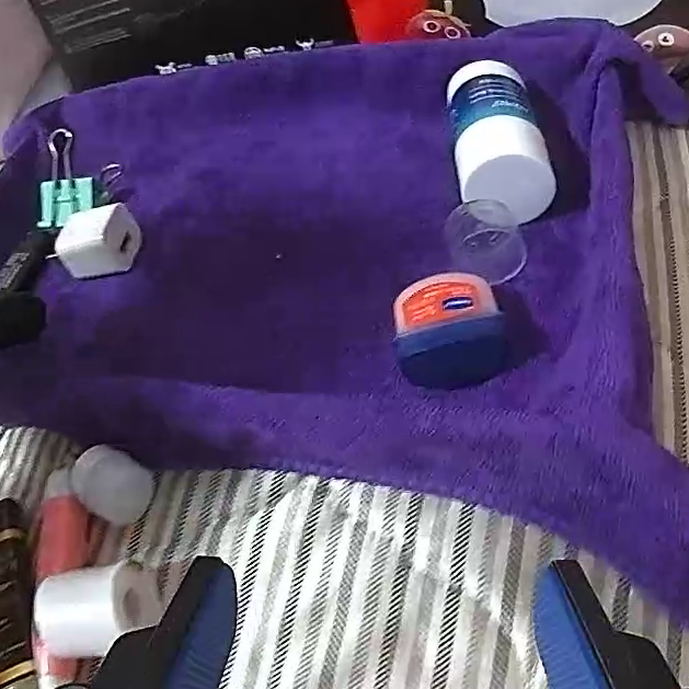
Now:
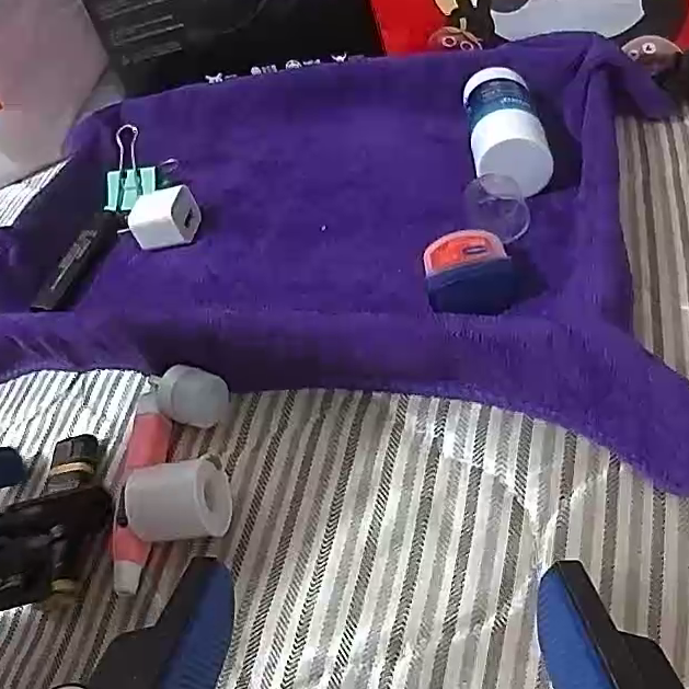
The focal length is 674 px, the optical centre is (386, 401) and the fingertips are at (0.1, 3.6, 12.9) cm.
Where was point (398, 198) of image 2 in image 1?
[366, 221]
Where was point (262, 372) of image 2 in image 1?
[201, 452]
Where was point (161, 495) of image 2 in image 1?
[75, 610]
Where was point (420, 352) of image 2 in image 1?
[389, 440]
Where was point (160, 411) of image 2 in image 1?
[76, 499]
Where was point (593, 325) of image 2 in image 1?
[606, 425]
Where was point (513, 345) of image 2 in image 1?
[504, 443]
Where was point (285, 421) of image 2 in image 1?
[228, 509]
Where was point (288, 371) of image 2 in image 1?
[232, 451]
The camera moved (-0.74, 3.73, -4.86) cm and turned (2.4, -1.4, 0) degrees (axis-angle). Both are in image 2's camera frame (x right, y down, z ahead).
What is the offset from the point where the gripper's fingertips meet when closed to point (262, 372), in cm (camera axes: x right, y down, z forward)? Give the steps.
Same point in image 1: (201, 452)
Lens distortion: small
Corrected for the turn = (201, 452) rotated by (-2.4, 1.4, 0) degrees = (218, 480)
Parallax in y = 480 - 372 = 108 px
Pixels from centre = 480 - 401 = 79 px
Depth = (focal length * move down - pixels from centre * move ahead) / parallax = (674 * 3.73 - 79 * (-4.86)) / 108 = (2514.02 - (-383.94)) / 108 = 2897.96 / 108 = 26.8 cm
Right of the camera = (x - centre x) * depth / focal length = (262 - 386) * 26.8 / 674 = -4.9 cm
Down from the camera = (y - centre y) * depth / focal length = (372 - 401) * 26.8 / 674 = -1.2 cm
Offset = (right, down, depth) - fingertips = (-4.9, -1.2, 26.8) - (0.1, 3.6, 12.9) = (-5.0, -4.8, 13.9) cm
Between the fingers? no
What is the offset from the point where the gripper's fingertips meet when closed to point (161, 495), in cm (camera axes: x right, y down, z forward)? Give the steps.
Same point in image 1: (75, 610)
Lens distortion: too large to triangulate
Estimated depth: about 22.6 cm
Right of the camera: about -7.9 cm
Down from the camera: about 3.3 cm
Offset = (right, down, depth) - fingertips = (-7.9, 3.3, 22.6) - (0.1, 3.6, 12.9) = (-8.0, -0.3, 9.7) cm
Between the fingers? no
